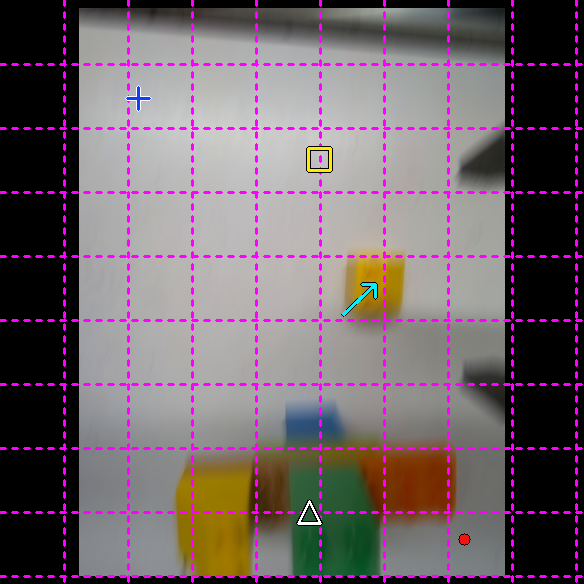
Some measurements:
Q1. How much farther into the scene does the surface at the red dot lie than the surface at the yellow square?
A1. 1.2 inches

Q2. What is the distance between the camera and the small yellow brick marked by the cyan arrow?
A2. 7.2 inches

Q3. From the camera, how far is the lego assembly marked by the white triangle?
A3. 5.2 inches

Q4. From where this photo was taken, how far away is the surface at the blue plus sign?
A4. 7.7 inches

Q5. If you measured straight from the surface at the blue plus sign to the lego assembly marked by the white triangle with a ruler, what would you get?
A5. 9.4 inches

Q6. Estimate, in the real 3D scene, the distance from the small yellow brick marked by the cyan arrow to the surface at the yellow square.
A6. 3.5 inches

